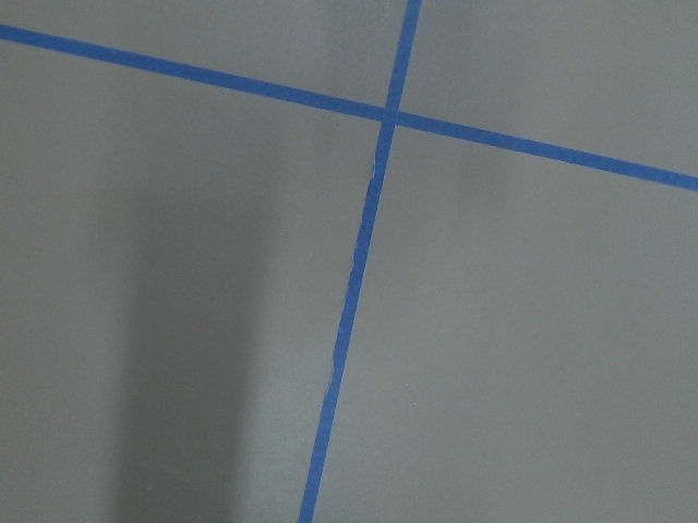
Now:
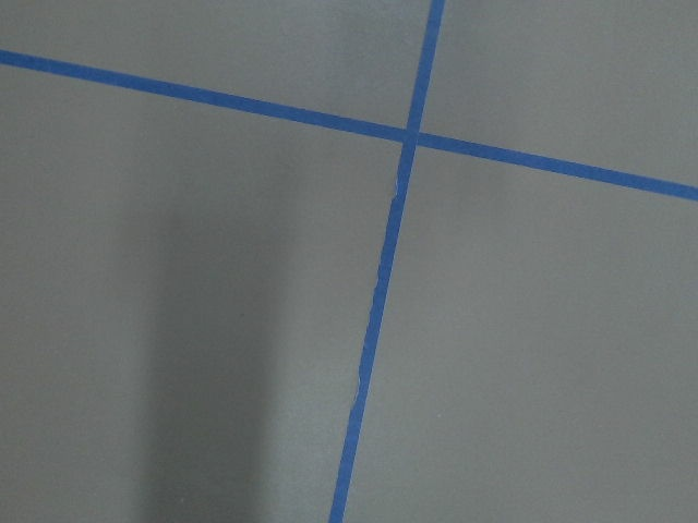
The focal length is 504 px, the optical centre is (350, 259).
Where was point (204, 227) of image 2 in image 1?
[173, 206]
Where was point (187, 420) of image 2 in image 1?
[155, 406]
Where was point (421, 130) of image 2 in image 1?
[401, 109]
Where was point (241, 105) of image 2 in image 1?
[213, 79]
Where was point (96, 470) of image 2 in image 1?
[60, 456]
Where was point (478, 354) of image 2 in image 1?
[455, 341]
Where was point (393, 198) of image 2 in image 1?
[370, 180]
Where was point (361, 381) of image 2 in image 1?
[335, 368]
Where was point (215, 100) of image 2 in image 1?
[185, 74]
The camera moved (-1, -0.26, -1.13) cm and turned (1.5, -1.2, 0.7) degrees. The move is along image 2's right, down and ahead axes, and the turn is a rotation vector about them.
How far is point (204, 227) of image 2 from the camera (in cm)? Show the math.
In image 1: (173, 206)
Lens distortion: small
With the camera's turn undone = (173, 206) rotated by (-1.5, 1.2, -0.7) degrees = (185, 222)
Shift in x = 185 - 204 = -19 px
Pixels from centre = 185 - 350 = -165 px
Depth = (focal length · move right - pixels from centre · move ahead) / shift = (504 · (-1) - (-165) · (-1.13)) / (-19) = (-504 - 186.45) / (-19) = -690.45 / (-19) = 36.3 cm
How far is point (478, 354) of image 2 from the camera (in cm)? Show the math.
In image 1: (455, 341)
Lens distortion: small
With the camera's turn undone = (455, 341) rotated by (-1.5, 1.2, -0.7) degrees = (468, 354)
Shift in x = 468 - 478 = -10 px
Pixels from centre = 468 - 350 = 118 px
Depth = (focal length · move right - pixels from centre · move ahead) / shift = (504 · (-1) - 118 · (-1.13)) / (-10) = (-504 - (-133.34)) / (-10) = -370.66 / (-10) = 37.1 cm
